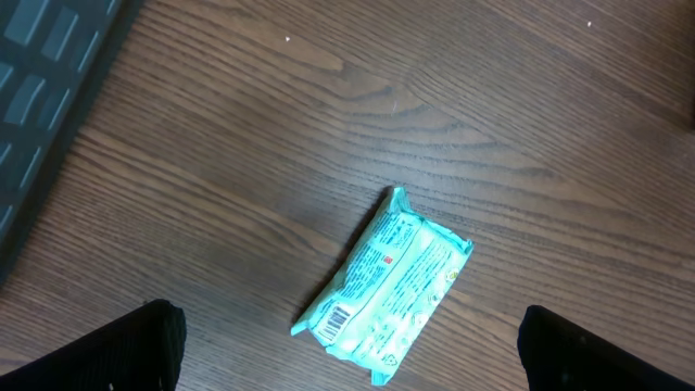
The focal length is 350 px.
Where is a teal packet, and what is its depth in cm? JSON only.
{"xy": [365, 318], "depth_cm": 24.6}
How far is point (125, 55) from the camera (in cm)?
24.3
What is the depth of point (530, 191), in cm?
28.0
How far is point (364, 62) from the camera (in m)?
0.262
